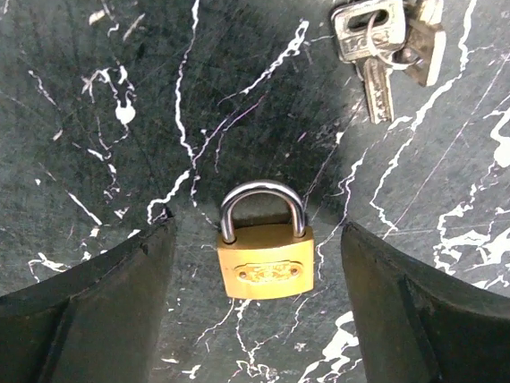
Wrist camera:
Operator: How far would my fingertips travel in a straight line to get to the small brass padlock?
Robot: 1.0 cm
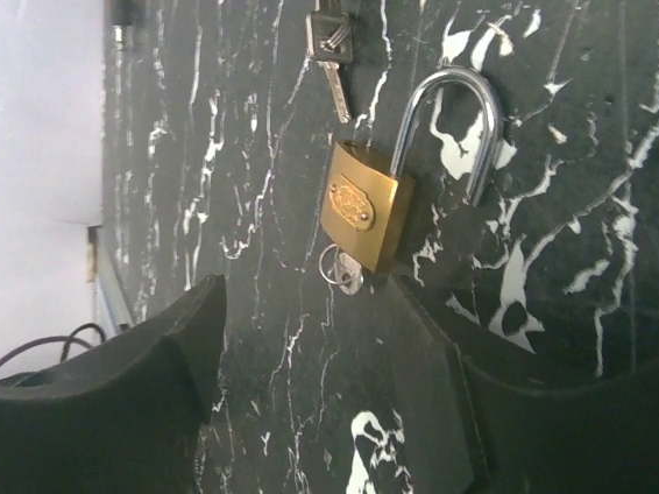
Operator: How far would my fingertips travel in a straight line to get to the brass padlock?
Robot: 3.4 cm
